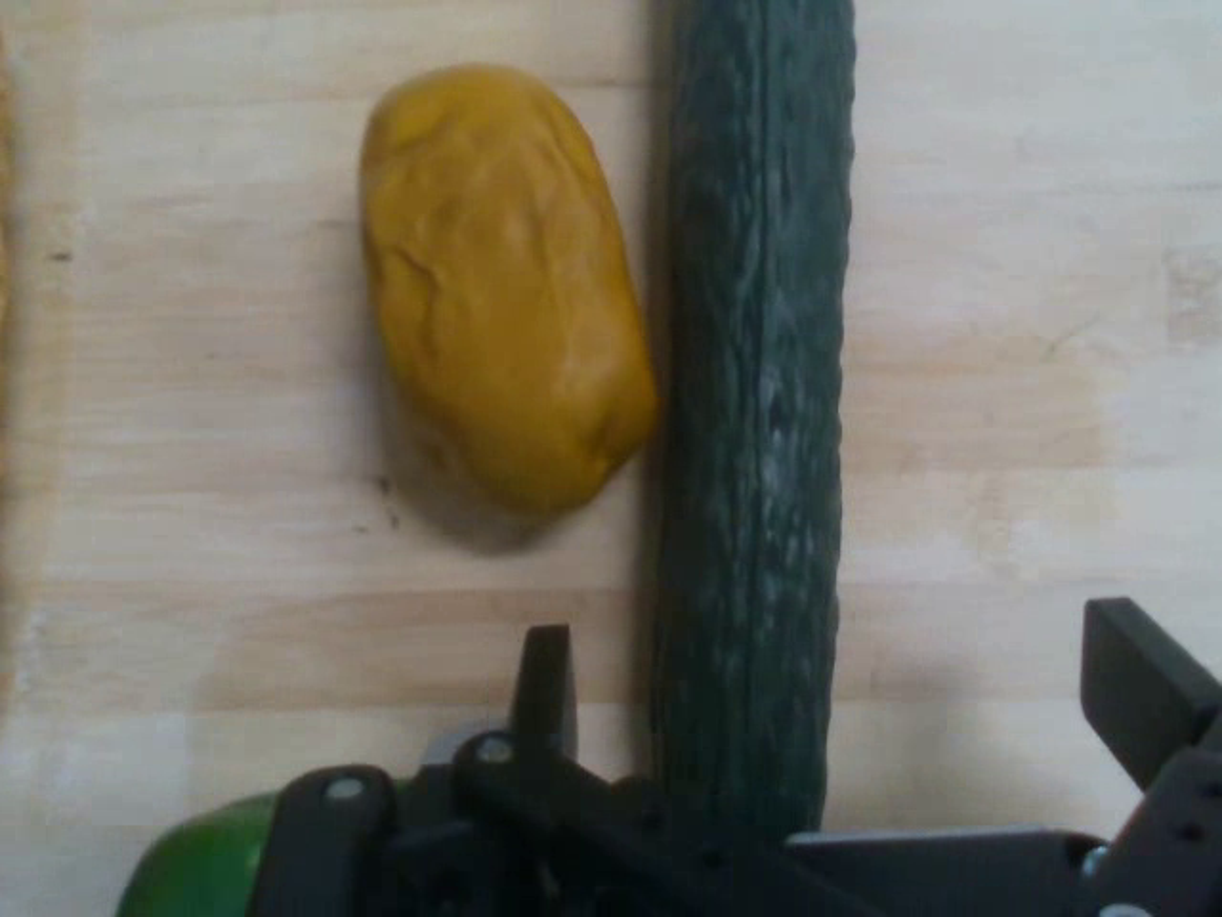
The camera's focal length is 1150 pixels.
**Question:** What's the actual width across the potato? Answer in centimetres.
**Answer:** 5

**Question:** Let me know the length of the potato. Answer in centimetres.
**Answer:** 9

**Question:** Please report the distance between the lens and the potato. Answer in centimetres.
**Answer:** 21

